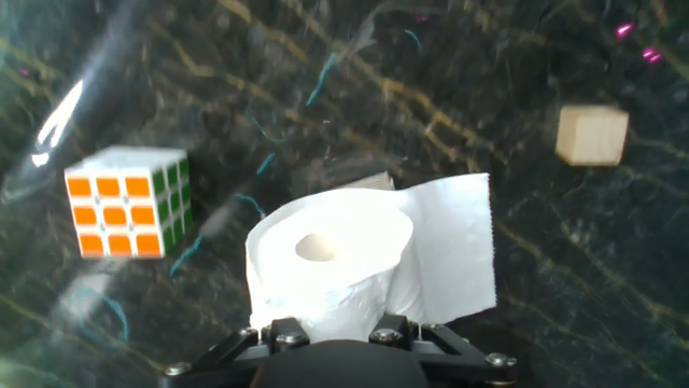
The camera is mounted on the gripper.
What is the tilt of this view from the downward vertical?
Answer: 20°.
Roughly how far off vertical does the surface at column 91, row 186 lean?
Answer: 88°.
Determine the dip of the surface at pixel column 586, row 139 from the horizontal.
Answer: 3°.
